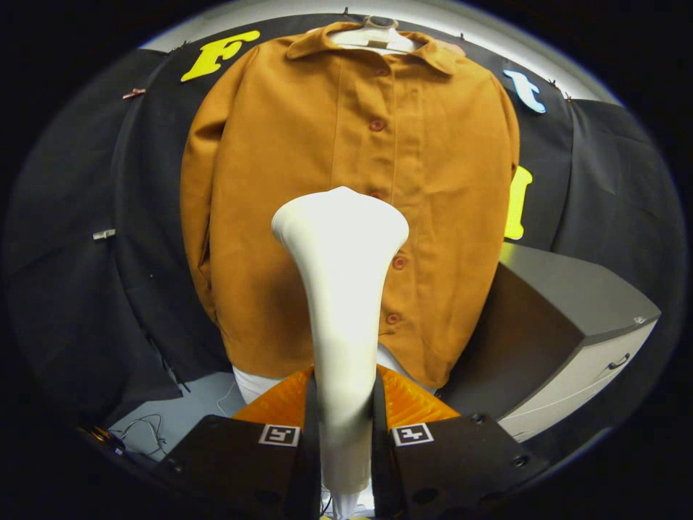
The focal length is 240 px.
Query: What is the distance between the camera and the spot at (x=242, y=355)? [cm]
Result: 27.5 centimetres
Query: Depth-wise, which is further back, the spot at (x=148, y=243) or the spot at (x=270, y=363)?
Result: the spot at (x=148, y=243)
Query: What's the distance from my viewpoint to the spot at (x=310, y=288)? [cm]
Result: 12.0 centimetres
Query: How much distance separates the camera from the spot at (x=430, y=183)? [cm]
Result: 23.2 centimetres
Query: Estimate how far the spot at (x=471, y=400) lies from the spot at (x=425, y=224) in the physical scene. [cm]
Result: 26.8 centimetres
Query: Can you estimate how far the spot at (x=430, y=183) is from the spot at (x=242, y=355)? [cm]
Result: 33.9 centimetres
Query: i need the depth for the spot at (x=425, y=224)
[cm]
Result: 24.6 centimetres
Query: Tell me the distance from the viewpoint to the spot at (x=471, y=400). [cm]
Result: 22.5 centimetres
